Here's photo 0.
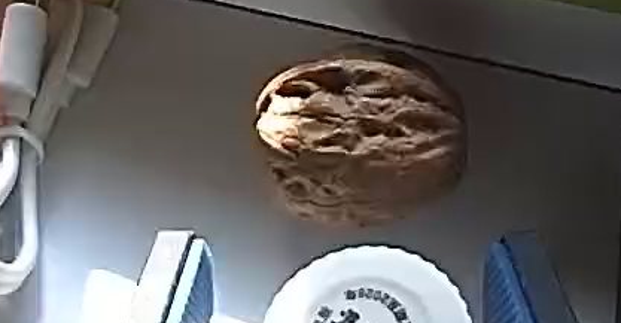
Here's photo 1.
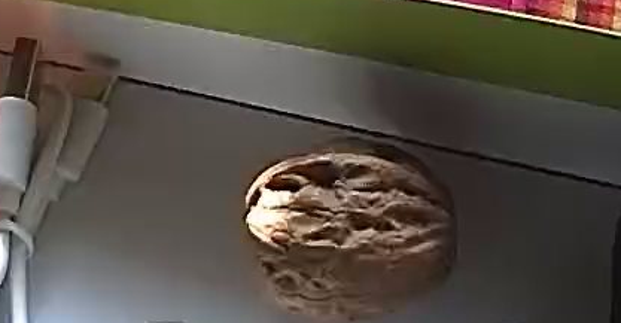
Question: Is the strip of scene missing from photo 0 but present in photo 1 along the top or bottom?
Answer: top

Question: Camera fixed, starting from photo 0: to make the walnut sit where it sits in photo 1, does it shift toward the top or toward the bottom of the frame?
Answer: toward the bottom

